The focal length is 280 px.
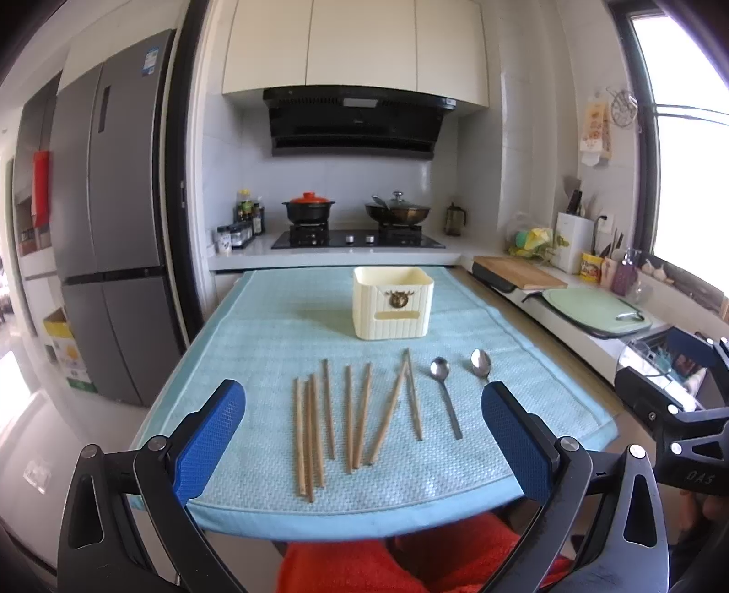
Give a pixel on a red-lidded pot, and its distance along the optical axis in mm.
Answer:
(310, 209), 1212 mm

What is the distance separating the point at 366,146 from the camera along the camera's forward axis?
1355 millimetres

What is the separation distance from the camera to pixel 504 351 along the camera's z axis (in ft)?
1.843

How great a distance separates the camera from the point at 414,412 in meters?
0.402

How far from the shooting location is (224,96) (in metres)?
0.928

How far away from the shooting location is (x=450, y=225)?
5.097 ft

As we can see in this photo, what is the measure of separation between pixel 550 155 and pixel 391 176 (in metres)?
0.890

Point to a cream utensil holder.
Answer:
(392, 301)

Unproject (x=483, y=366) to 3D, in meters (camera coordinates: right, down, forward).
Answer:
(0.225, 0.131, 0.491)

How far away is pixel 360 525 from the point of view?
0.239 metres

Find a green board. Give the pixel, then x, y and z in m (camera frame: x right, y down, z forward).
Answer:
(597,308), at (0.656, 0.031, 0.596)

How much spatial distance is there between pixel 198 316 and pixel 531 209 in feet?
5.130

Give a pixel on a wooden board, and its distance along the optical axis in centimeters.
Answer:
(516,272), 85.2 centimeters

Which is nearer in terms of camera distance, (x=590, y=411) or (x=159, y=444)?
(x=159, y=444)

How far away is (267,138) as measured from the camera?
1.337 m

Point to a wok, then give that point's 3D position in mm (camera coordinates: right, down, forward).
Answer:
(397, 211), at (148, -377, 1209)

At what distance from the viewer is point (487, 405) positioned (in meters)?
0.103

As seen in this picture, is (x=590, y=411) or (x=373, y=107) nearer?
(x=590, y=411)

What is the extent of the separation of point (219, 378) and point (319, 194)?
1.277 m

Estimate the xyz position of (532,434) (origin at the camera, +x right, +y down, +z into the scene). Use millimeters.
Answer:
(54, 44, 70)

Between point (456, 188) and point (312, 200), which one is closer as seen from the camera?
point (312, 200)

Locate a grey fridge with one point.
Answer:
[113, 218]

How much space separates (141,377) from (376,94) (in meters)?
1.768
